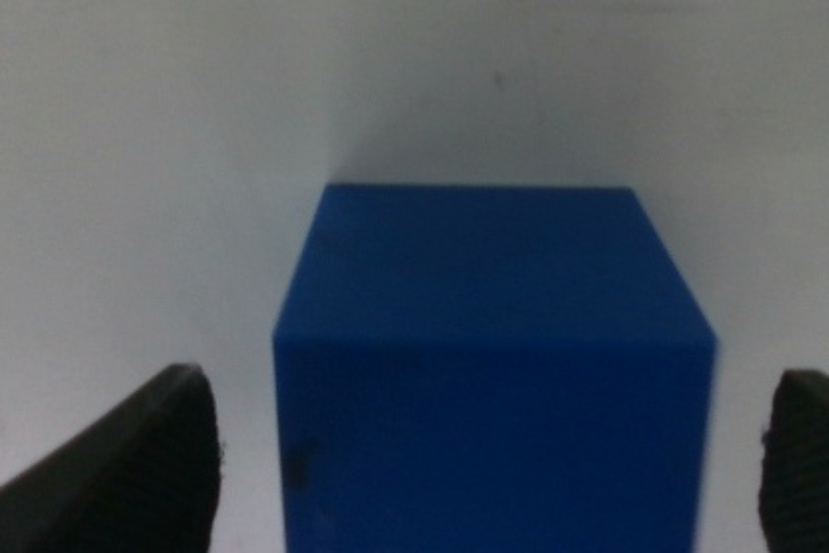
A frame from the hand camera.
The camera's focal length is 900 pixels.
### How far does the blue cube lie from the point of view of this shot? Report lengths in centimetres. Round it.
11 cm.

